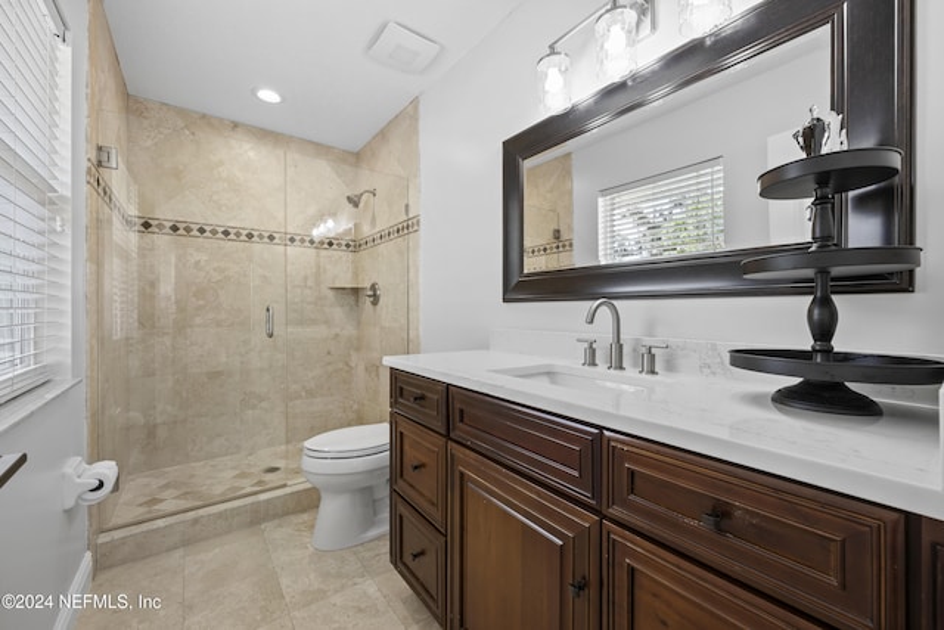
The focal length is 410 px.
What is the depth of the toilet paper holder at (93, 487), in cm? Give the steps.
Edge pixels: (61, 483), (117, 483)
Actual size ≈ 19.3 cm
Size in the image = 117 − 61 = 56 px
Depth = focal length × actual size ÷ size in the image = 410 × 19.3 ÷ 56 = 141.3 cm
